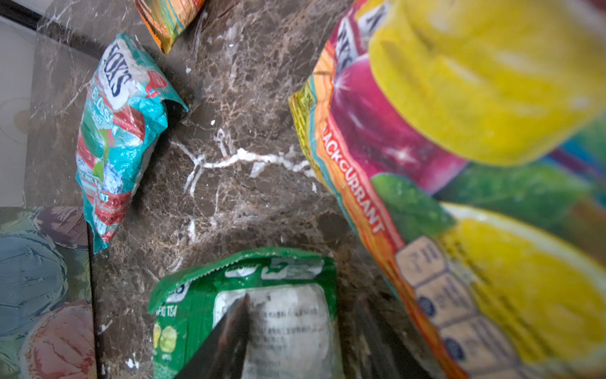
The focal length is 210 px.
The depth of the teal packet @ [123, 124] relative to the green packet @ [287, 279], from the camera's perspective: farther.
best vertical move in the frame to get closer to the green packet @ [287, 279]: up
In image terms, the vertical direction the teal packet @ [123, 124] must move to reach the green packet @ [287, 279] is down.
Measured against the green packet @ [287, 279], the teal packet @ [123, 124] falls to the left in the image.
